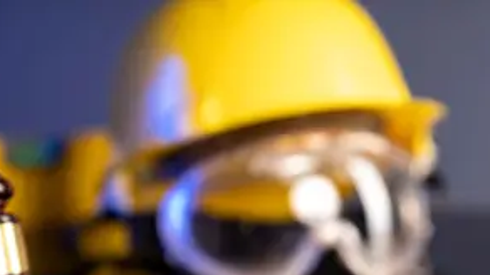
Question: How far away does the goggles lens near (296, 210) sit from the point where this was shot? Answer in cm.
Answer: About 106.9 cm.

